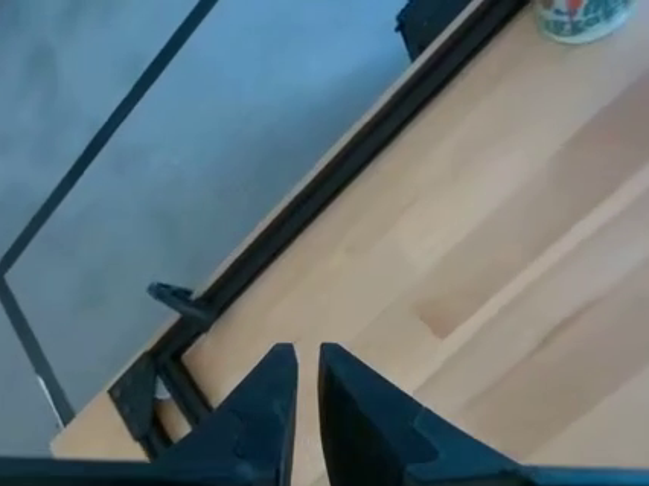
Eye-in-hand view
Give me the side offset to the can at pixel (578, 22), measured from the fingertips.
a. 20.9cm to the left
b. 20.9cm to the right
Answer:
b
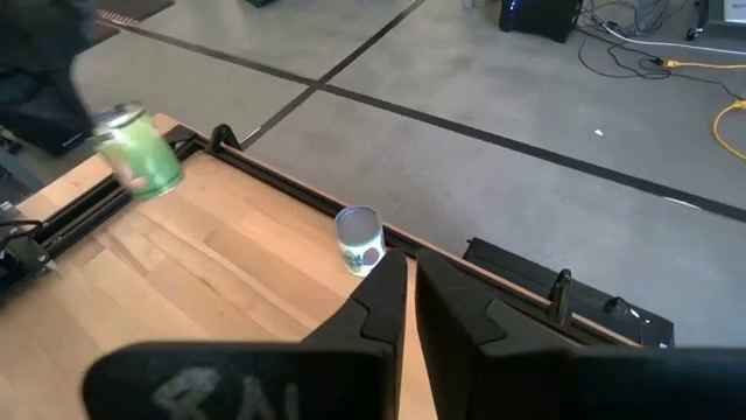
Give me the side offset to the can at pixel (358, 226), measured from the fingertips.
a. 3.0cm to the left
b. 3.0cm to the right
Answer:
a
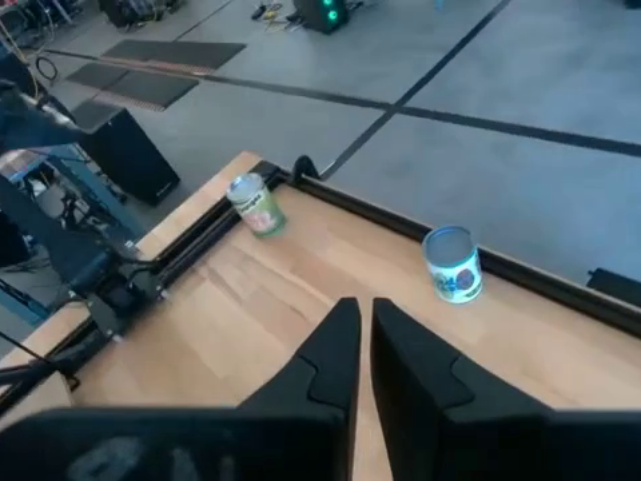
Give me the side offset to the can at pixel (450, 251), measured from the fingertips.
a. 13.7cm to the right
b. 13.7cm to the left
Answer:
a
